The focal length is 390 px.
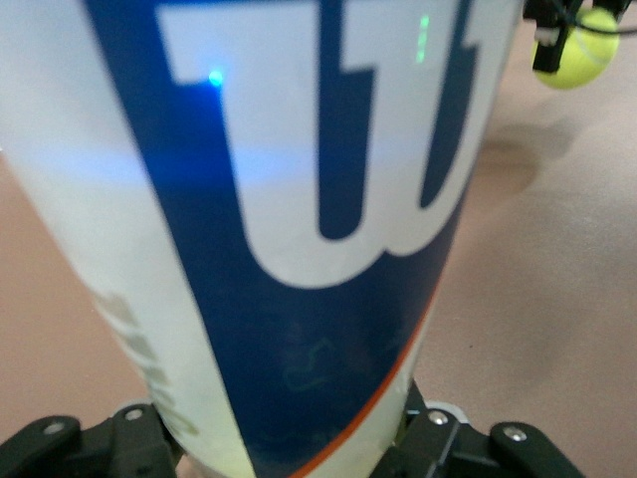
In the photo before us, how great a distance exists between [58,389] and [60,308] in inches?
2.34

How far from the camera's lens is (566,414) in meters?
0.197

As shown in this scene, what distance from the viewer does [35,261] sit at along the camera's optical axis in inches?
10.80

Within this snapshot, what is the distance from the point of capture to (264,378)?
0.076m

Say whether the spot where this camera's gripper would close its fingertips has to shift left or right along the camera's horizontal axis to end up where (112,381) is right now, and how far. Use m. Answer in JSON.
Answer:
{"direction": "left", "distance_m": 0.104}

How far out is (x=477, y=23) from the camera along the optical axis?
0.179 ft

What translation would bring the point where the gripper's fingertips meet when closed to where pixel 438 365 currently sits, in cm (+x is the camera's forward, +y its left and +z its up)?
(5.3, -7.6, -0.7)

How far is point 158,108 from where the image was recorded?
5.0 cm

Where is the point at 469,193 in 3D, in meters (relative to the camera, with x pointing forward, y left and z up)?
(0.332, -0.128, 0.043)

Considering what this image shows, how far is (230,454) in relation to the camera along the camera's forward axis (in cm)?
9.4

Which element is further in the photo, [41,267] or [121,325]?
[41,267]

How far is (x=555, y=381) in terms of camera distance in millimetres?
210

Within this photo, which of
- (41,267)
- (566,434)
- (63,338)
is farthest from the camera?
(41,267)

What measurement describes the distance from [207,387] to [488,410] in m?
0.173

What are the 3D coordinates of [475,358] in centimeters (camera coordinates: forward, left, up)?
(22.0, -8.8, -6.6)

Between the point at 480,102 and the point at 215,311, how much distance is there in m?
0.057

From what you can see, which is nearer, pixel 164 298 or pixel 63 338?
pixel 164 298

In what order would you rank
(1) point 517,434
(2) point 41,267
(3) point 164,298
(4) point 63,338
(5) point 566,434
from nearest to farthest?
(3) point 164,298
(1) point 517,434
(5) point 566,434
(4) point 63,338
(2) point 41,267

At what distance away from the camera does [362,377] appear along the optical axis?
0.084 m

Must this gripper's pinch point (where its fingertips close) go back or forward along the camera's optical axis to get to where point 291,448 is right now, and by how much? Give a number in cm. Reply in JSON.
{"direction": "back", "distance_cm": 7.3}

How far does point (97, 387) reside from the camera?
0.677 feet

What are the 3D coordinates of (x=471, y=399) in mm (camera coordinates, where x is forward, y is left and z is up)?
(203, -79, -83)

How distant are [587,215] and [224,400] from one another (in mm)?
335

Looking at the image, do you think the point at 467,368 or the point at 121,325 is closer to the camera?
the point at 121,325

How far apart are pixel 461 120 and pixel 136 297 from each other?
6.2 cm

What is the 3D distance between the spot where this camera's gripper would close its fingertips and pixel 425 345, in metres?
0.097

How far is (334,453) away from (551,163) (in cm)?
36.7
